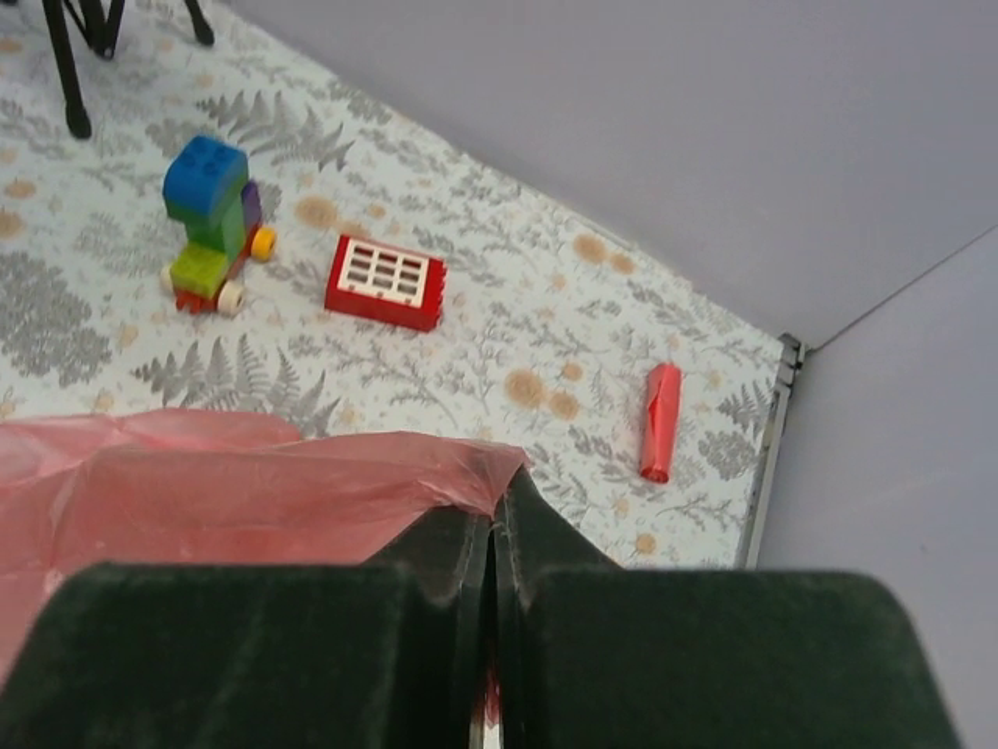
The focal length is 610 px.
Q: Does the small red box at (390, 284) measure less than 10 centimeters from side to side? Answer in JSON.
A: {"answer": true}
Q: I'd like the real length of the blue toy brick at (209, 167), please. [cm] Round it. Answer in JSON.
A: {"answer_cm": 6}
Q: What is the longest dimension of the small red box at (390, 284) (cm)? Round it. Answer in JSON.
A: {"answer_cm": 10}
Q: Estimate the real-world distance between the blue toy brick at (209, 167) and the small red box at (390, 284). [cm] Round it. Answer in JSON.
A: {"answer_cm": 17}
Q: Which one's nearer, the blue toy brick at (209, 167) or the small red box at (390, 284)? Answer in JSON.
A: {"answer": "blue toy brick"}
